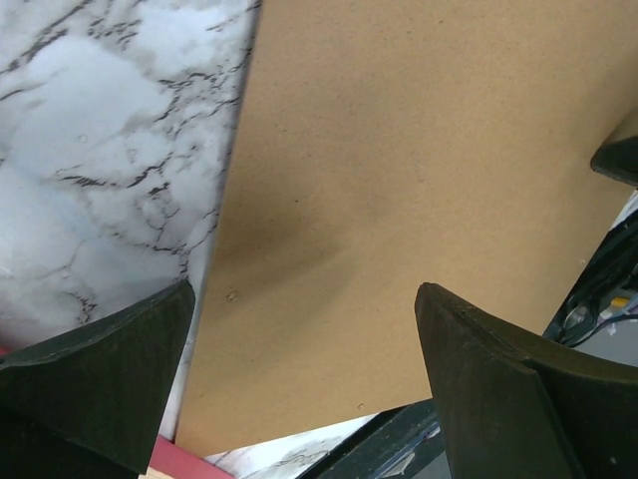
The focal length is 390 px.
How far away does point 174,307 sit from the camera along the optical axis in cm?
13.0

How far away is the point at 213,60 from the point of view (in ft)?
0.380

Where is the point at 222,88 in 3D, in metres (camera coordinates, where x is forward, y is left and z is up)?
(0.121, 0.031, 0.049)

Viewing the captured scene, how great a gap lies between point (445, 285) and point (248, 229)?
5.34 inches

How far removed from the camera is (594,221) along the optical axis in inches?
11.08

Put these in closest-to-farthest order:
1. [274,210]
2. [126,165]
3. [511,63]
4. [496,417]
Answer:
1. [496,417]
2. [126,165]
3. [274,210]
4. [511,63]

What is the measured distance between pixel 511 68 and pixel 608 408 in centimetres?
16.5

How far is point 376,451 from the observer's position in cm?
31.6

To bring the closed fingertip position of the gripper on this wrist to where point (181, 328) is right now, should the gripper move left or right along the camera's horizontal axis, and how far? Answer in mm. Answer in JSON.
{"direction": "left", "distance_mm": 43}

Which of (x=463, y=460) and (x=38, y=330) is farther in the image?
(x=38, y=330)

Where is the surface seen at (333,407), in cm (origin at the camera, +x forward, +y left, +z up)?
(24.4, -0.7, -10.2)

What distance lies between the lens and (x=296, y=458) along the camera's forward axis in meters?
0.258

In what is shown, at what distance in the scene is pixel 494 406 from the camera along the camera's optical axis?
0.083 meters

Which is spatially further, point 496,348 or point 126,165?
point 126,165

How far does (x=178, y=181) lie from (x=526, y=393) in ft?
0.373

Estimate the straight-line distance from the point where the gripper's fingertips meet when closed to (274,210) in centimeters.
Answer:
3.4

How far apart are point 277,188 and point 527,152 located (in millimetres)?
144

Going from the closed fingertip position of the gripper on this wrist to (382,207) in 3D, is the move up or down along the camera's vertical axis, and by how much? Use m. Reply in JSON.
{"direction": "up", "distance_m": 0.036}

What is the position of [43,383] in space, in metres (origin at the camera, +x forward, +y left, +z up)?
(0.068, 0.049, -0.025)

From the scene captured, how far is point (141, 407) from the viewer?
10.5 cm

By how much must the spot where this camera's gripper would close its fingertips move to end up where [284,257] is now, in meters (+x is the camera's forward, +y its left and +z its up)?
(0.017, 0.009, 0.013)

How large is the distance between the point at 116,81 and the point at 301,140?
6.1 cm

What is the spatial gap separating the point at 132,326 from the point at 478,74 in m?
0.163

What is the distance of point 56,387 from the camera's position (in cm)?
7.1

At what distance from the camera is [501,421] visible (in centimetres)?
8.0

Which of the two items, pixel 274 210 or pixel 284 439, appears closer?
pixel 274 210

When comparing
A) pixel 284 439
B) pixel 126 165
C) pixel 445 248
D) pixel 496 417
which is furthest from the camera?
pixel 284 439
